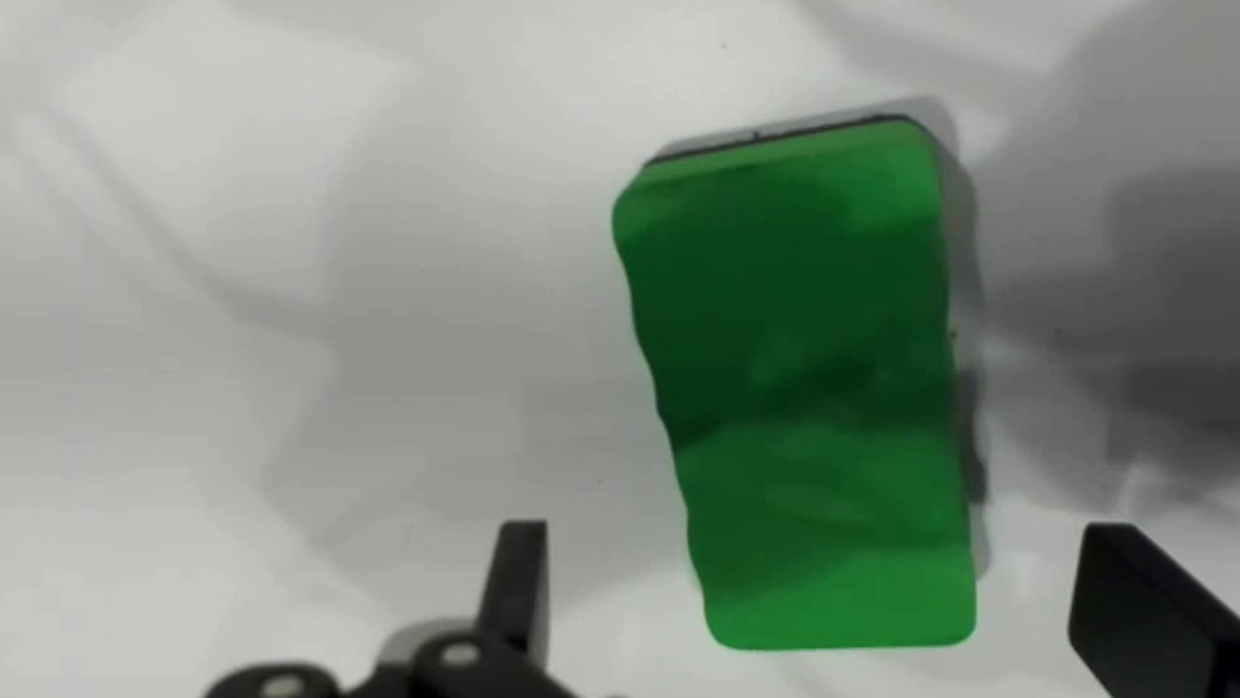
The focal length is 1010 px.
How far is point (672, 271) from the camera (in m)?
0.173
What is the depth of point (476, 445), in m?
0.223
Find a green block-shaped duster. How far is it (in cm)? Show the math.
Pixel: (804, 391)
Endpoints: (660, 420), (979, 365)
Size in the image = √((979 - 660)² + (420 - 365)²) = 324 px
Physical size ≈ 6.0 cm
Distance = focal length · physical size / size in the image = 1010 · 6.0 / 324 = 18.7 cm
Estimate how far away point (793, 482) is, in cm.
19.0
